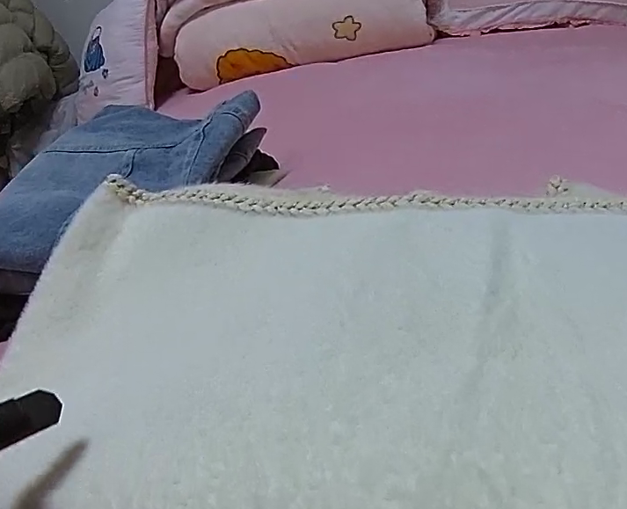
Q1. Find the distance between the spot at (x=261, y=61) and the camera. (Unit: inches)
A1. ~49.8in

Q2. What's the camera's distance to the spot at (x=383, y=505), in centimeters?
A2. ~15.9cm

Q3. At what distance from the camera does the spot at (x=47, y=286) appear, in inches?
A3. ~14.0in

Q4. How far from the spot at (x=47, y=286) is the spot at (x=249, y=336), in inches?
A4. ~7.3in

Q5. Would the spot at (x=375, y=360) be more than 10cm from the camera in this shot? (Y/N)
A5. Y

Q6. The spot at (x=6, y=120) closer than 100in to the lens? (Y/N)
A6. Y

